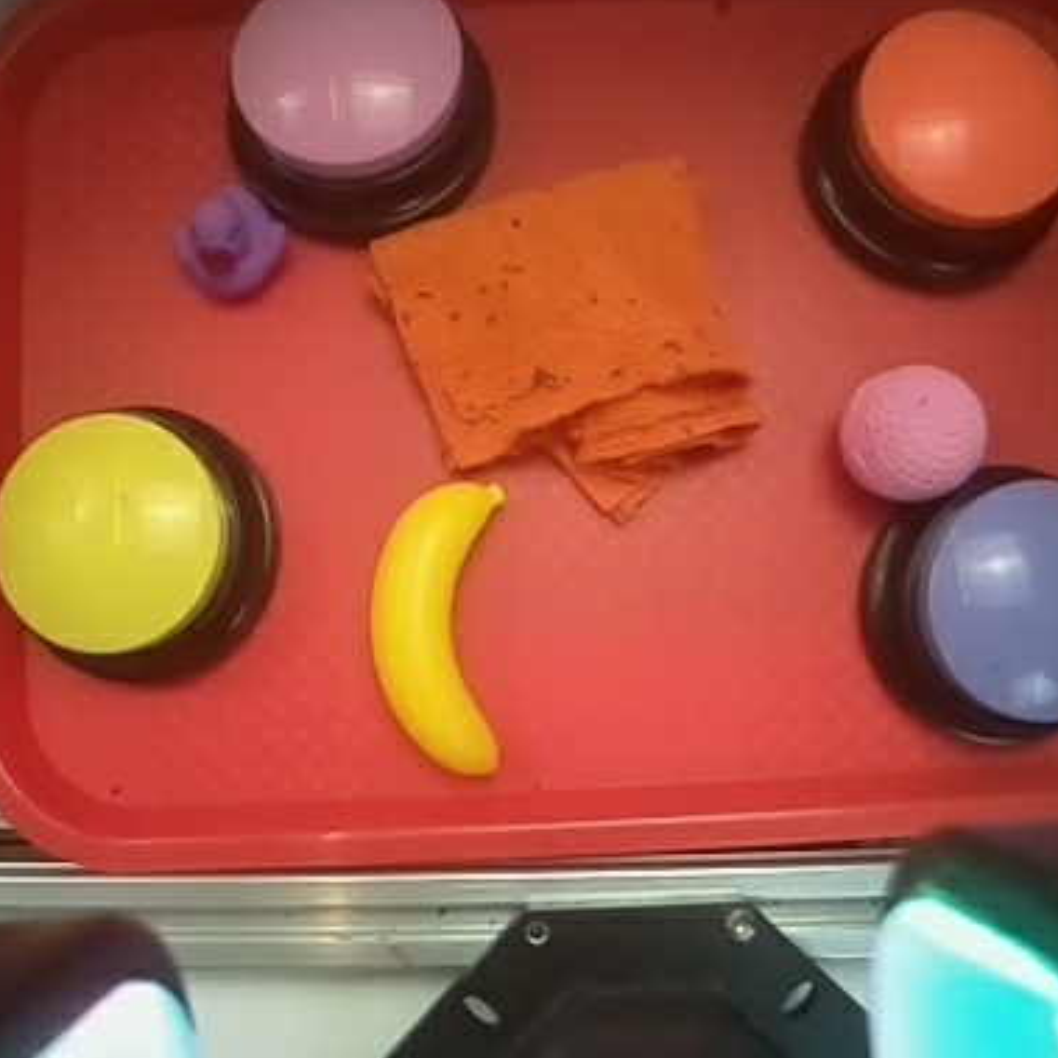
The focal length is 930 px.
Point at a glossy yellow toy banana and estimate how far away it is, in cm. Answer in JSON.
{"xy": [434, 626], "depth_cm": 27.2}
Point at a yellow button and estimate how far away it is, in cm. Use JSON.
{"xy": [115, 531], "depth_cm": 25.3}
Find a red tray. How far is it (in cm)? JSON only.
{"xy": [626, 763], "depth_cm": 28.4}
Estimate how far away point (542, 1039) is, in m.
0.241
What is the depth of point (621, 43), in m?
0.295
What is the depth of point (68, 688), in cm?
28.1
